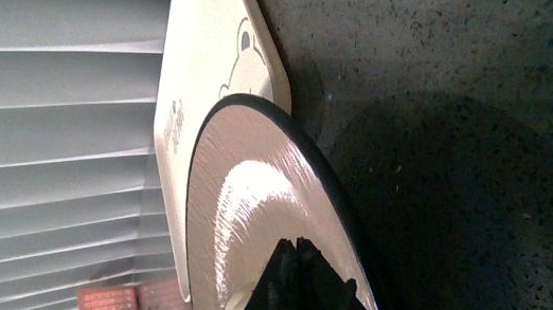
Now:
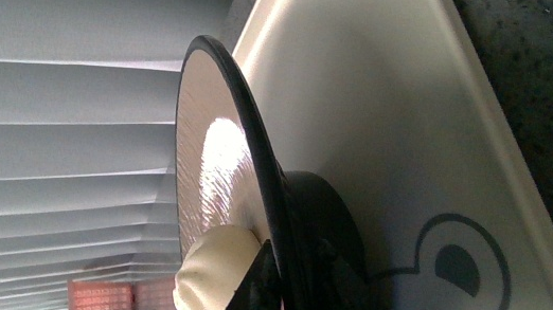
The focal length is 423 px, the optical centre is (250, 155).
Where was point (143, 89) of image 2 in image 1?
[121, 70]
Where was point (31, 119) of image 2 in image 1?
[41, 100]
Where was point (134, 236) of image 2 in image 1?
[130, 233]
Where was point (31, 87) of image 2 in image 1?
[40, 74]
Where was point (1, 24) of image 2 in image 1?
[21, 20]
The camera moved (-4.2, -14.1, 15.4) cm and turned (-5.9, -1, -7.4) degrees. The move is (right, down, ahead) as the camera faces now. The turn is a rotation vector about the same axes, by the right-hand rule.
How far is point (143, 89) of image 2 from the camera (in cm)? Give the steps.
Same point in image 1: (121, 70)
Lens distortion: small
Corrected for the turn = (121, 70) rotated by (5.9, 1, 7.4) degrees = (141, 8)
Parallax in y = 8 − 89 = -81 px
Pixels from centre = 8 − 155 = -147 px
Depth = (focal length × move down − pixels from centre × move ahead) ÷ parallax = (423 × (-14.1) − (-147) × 15.4) ÷ (-81) = (-5964.3 − (-2263.8)) ÷ (-81) = -3700.5 ÷ (-81) = 45.7 cm
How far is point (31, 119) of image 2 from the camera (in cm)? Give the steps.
Same point in image 1: (41, 100)
Lens distortion: small
Corrected for the turn = (41, 100) rotated by (5.9, 1, 7.4) degrees = (57, 29)
Parallax in y = 29 − 119 = -90 px
Pixels from centre = 29 − 155 = -126 px
Depth = (focal length × move down − pixels from centre × move ahead) ÷ parallax = (423 × (-14.1) − (-126) × 15.4) ÷ (-90) = (-5964.3 − (-1940.4)) ÷ (-90) = -4023.9 ÷ (-90) = 44.7 cm
